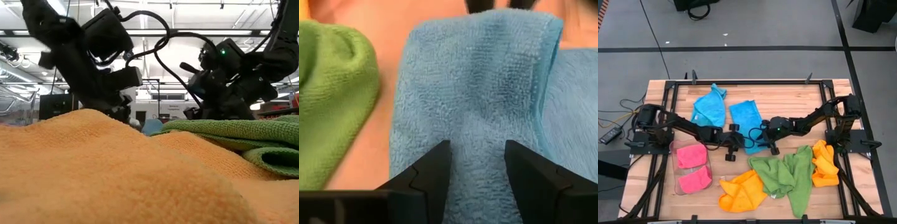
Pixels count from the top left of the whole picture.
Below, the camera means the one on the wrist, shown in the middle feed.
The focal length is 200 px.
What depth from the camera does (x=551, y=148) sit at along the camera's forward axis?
0.366 feet

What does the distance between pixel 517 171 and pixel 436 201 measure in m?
0.04

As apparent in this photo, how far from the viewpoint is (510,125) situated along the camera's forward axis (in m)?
0.11

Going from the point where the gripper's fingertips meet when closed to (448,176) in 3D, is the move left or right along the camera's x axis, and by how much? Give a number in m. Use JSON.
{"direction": "left", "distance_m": 0.018}

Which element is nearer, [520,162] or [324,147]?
[520,162]

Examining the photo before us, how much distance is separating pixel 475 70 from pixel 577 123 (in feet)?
0.24

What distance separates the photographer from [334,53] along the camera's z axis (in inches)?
4.57

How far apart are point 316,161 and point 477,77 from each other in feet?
0.32

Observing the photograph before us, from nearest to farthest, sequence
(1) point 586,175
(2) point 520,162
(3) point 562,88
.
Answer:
(2) point 520,162 < (1) point 586,175 < (3) point 562,88

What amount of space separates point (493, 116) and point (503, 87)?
1.7 cm

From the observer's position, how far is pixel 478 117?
11.3cm

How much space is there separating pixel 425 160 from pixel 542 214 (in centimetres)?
4.6

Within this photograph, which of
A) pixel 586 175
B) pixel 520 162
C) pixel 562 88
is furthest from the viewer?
pixel 562 88

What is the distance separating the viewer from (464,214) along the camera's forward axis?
0.310 ft

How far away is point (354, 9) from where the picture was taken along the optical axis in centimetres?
19.7

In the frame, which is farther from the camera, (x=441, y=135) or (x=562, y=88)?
(x=562, y=88)

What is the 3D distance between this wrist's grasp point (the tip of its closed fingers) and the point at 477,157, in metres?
0.006

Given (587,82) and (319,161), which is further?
(587,82)

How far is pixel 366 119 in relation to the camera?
0.429 ft

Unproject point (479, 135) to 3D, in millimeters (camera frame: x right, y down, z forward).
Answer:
(17, 13, 108)

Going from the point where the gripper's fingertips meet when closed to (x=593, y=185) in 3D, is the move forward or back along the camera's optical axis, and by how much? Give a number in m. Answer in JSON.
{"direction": "back", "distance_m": 0.049}

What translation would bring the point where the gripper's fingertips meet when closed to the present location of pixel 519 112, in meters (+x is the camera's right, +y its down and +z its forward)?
(0.021, -0.019, 0.001)

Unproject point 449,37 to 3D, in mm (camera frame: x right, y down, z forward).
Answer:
(1, -45, 121)

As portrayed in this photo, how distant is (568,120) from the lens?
0.12 meters

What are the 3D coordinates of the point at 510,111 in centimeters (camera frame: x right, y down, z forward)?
(3.4, 0.0, 11.0)

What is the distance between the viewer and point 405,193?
0.04 meters
